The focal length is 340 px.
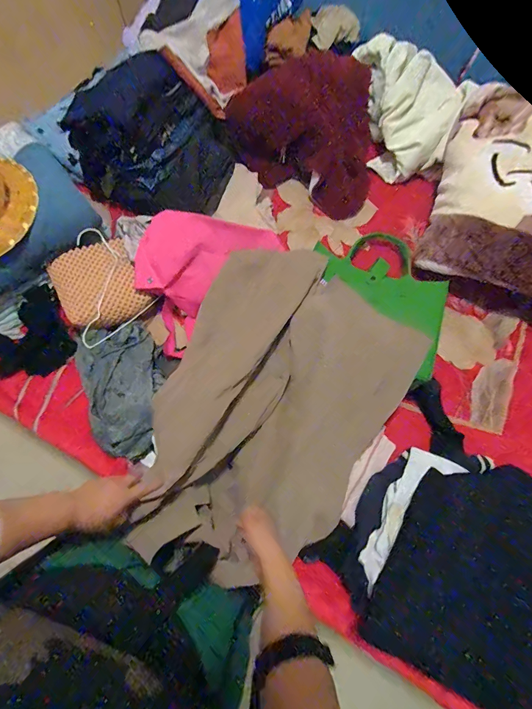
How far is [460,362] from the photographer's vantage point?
825 millimetres

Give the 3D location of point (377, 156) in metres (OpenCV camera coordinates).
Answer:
(0.325, -0.574, 0.991)

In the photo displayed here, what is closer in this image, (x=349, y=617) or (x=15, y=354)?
(x=349, y=617)

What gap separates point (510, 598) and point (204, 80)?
1.212 metres

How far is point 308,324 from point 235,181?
1.707ft

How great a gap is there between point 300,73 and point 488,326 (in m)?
0.870

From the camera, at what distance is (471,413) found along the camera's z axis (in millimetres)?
777

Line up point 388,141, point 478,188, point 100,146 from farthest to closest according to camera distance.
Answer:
1. point 388,141
2. point 100,146
3. point 478,188

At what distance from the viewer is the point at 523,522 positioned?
1.698 ft

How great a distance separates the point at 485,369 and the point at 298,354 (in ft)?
1.546

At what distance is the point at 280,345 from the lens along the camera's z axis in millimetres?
684

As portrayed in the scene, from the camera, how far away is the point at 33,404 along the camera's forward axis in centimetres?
77.5

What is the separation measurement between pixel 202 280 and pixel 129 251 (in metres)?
0.185

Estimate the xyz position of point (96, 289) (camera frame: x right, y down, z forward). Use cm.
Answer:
(-39.0, -15.0, 78.7)

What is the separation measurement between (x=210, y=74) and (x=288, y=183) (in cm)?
32.9

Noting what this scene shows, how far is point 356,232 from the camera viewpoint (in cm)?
95.5

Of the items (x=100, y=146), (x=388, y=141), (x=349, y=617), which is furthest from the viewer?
(x=388, y=141)

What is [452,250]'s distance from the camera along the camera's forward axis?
78.0cm

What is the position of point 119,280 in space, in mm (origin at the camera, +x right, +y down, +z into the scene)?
(-337, -169, 787)

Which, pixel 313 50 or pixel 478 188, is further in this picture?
pixel 313 50

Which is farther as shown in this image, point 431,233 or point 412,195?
point 412,195

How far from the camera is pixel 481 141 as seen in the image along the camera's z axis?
2.593 feet

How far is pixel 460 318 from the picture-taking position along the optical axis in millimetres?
849
